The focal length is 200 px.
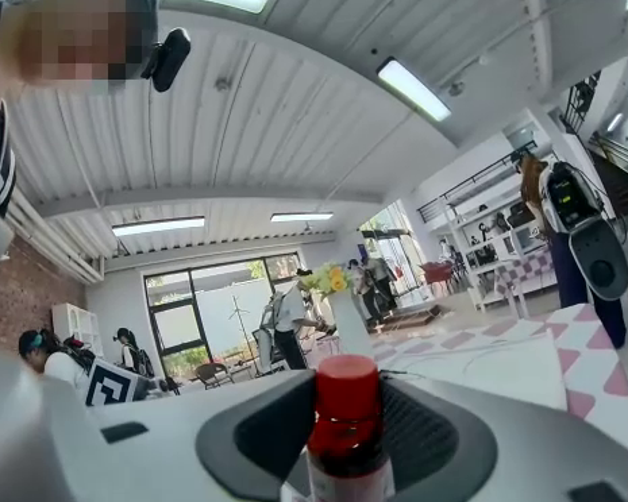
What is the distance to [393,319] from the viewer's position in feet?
13.63

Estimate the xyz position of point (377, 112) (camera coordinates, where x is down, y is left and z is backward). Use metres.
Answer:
(-1.723, -0.724, -2.184)

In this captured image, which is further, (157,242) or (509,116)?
(157,242)

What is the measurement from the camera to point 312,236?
5.06m

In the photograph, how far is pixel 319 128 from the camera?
2294mm

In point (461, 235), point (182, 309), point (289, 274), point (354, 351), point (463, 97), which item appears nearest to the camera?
point (354, 351)

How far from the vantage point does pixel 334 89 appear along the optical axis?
1803mm

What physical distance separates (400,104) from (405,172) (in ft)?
6.50

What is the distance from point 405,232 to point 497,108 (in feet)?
12.42

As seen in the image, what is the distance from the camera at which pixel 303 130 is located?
225.8cm

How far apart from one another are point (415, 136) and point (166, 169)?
3.37 metres

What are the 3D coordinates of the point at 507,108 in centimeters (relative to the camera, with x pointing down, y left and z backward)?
(-245.2, -300.7, -206.8)

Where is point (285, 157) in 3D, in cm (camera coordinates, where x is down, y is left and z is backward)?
(-124.5, 39.5, -262.3)

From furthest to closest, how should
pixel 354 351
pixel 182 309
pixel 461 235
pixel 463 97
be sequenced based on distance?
pixel 182 309
pixel 461 235
pixel 463 97
pixel 354 351

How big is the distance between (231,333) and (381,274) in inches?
145.55

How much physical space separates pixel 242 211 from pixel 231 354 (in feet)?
9.53

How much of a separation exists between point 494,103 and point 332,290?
151.31 inches

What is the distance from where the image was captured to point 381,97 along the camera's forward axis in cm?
176.3

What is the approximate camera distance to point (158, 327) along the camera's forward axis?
355.3 centimetres

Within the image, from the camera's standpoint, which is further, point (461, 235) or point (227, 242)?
point (227, 242)

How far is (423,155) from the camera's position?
125.63 inches

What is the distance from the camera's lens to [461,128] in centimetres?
259.2
